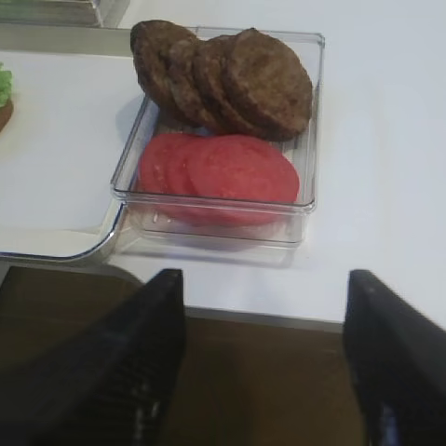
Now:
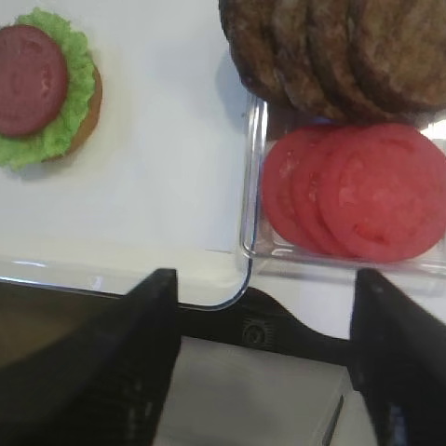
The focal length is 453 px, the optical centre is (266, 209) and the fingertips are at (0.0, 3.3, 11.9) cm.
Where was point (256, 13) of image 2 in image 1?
[157, 43]
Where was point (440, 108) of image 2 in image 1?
[286, 135]
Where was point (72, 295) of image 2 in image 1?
out of view
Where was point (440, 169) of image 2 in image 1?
[287, 169]
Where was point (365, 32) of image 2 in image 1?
[232, 60]
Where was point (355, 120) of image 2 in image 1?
[222, 125]
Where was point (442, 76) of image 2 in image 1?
[287, 112]
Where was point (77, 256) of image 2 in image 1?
out of view
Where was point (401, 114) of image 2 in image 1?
[258, 128]
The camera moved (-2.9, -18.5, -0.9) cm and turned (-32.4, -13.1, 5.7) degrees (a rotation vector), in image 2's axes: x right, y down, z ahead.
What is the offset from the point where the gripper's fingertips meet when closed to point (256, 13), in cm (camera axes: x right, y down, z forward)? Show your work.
Match in image 1: (157, 43)
Lens distortion: small
With the camera's turn undone = (157, 43) rotated by (32.4, 13.1, -5.7) degrees = (198, -345)
Shift in y = -345 − 13 = -358 px
Pixels from centre = -345 − 209 = -554 px
Depth = (focal length × move down − pixels from centre × move ahead) / shift = (453 × (-18.5) − (-554) × (-0.9)) / (-358) = (-8380.5 − 498.6) / (-358) = -8879.1 / (-358) = 24.8 cm
Right of the camera = (x − centre x) × depth / focal length = (256 − 266) × 24.8 / 453 = -0.5 cm
Down from the camera = (y − centre y) × depth / focal length = (13 − 209) × 24.8 / 453 = -10.7 cm
From the fingertips = (right, down, depth) − fingertips = (-0.5, -10.7, 24.8) − (0.0, 3.3, 11.9) = (-0.5, -14.0, 12.9) cm
Would the fingertips close on that exact spot? no
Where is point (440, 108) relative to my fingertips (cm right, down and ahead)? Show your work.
Match in image 1: (286, 135)
Lens distortion: small
With the camera's turn undone = (286, 135) rotated by (32.4, 13.1, -5.7) degrees = (394, -216)
Shift in y = -216 − 108 = -324 px
Pixels from centre = -216 − 209 = -425 px
Depth = (focal length × move down − pixels from centre × move ahead) / shift = (453 × (-18.5) − (-425) × (-0.9)) / (-324) = (-8380.5 − 382.5) / (-324) = -8763 / (-324) = 27.0 cm
Right of the camera = (x − centre x) × depth / focal length = (440 − 266) × 27.0 / 453 = 10.4 cm
Down from the camera = (y − centre y) × depth / focal length = (108 − 209) × 27.0 / 453 = -6.0 cm
From the fingertips = (right, down, depth) − fingertips = (10.4, -6.0, 27.0) − (0.0, 3.3, 11.9) = (10.4, -9.3, 15.1) cm
Would the fingertips close on that exact spot? no
